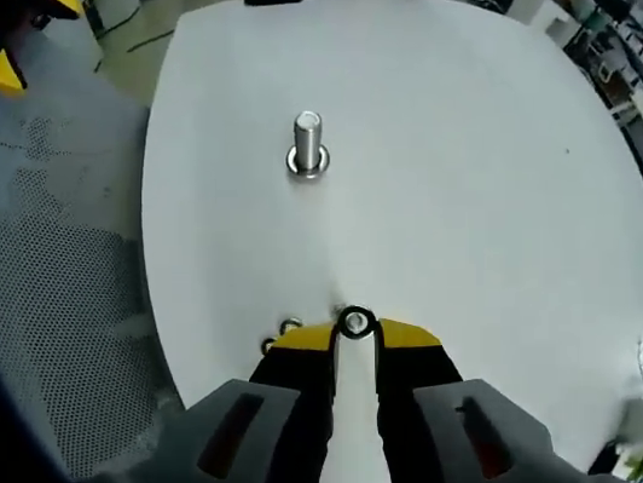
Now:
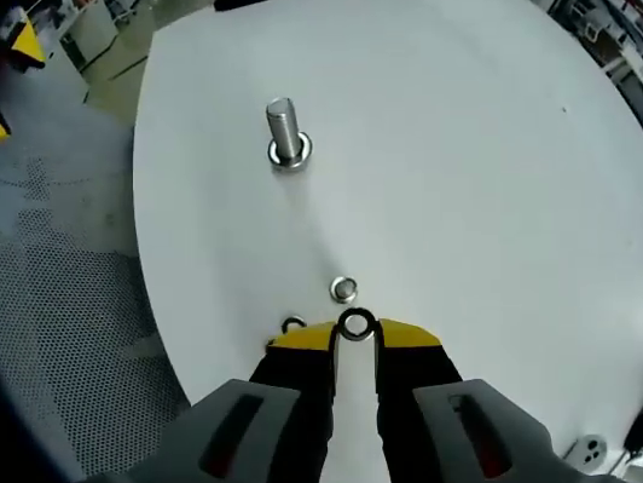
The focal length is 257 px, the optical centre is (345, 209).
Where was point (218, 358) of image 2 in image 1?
[212, 353]
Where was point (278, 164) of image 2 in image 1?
[295, 172]
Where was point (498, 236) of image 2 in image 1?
[492, 268]
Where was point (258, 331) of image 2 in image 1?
[255, 331]
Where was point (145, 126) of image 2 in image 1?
[162, 111]
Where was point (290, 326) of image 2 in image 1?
[288, 328]
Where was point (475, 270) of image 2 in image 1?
[467, 297]
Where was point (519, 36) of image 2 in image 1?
[536, 73]
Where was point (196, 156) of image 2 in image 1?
[212, 151]
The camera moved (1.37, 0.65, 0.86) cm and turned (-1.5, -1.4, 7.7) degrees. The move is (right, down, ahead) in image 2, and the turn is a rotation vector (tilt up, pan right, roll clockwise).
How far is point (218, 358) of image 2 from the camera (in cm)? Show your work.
In image 1: (212, 353)
Lens distortion: too large to triangulate
Depth by eye ≈ 15.8 cm
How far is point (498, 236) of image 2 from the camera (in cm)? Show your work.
In image 1: (492, 268)
Lens distortion: too large to triangulate
Depth by eye ≈ 20.7 cm
